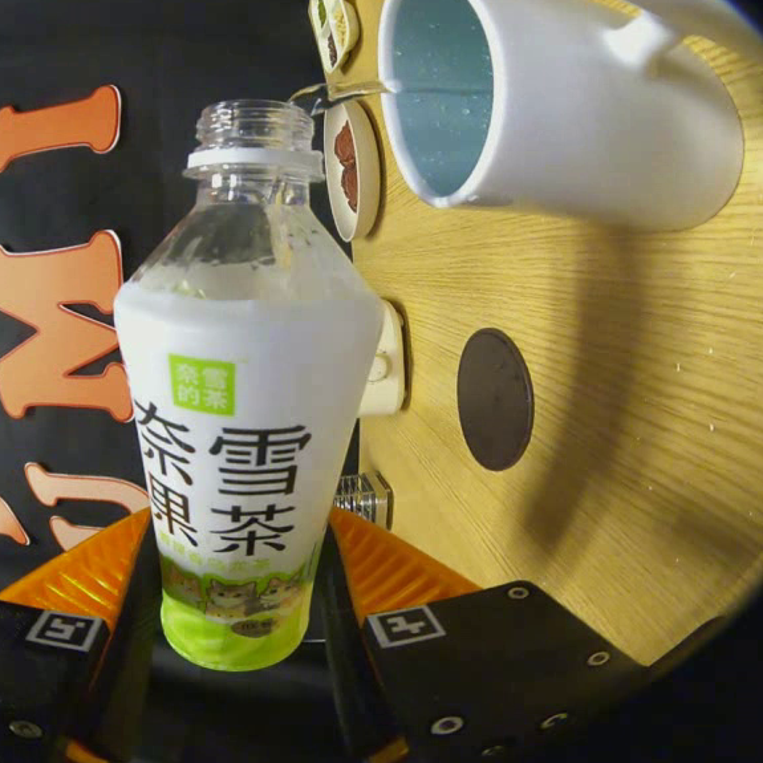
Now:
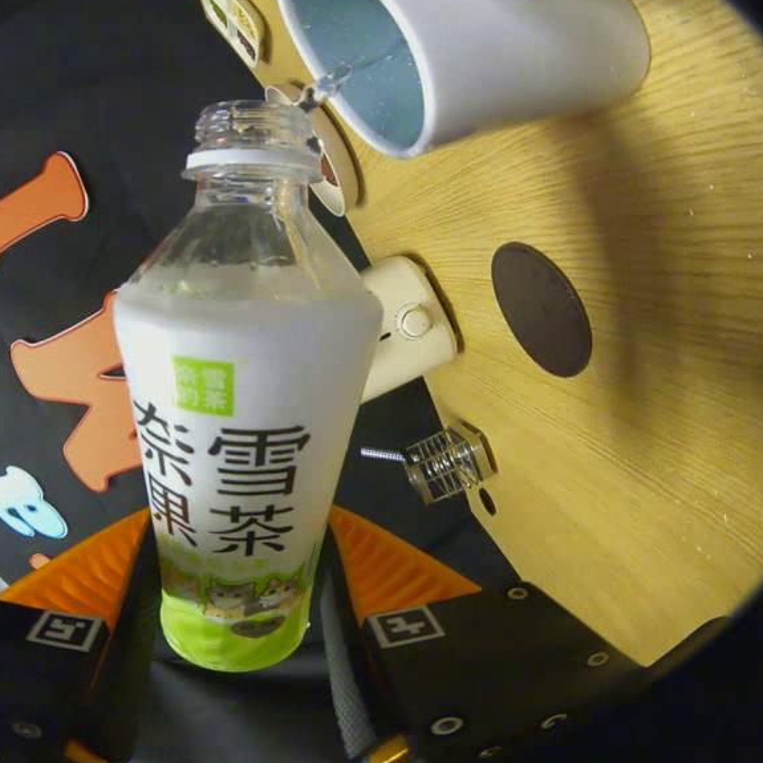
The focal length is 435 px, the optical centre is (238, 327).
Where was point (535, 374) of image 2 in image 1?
[462, 456]
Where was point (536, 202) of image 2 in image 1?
[534, 300]
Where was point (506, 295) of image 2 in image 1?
[467, 374]
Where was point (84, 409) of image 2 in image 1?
[32, 332]
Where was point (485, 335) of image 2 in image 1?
[431, 402]
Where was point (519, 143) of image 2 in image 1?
[545, 240]
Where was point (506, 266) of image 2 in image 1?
[479, 348]
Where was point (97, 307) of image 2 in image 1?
[86, 240]
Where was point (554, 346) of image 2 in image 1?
[490, 438]
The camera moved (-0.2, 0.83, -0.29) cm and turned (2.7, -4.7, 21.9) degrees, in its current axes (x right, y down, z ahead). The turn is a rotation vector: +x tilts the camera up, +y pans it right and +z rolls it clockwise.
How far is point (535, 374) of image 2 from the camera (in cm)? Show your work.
Match in image 1: (462, 456)
Lens distortion: too large to triangulate
Estimated depth ≈ 27.5 cm
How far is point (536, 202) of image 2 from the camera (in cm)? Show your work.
Match in image 1: (534, 300)
Lens distortion: too large to triangulate
Estimated depth ≈ 18.3 cm
